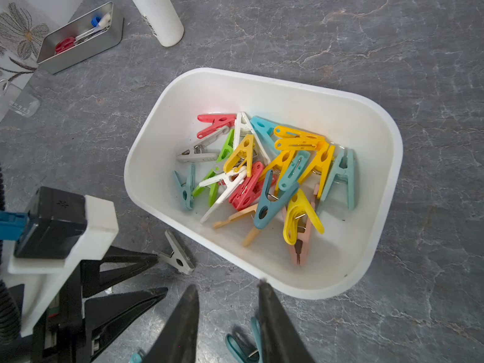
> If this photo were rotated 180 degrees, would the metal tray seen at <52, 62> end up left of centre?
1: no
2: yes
1
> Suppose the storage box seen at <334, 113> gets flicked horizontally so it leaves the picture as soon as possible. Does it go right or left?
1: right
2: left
1
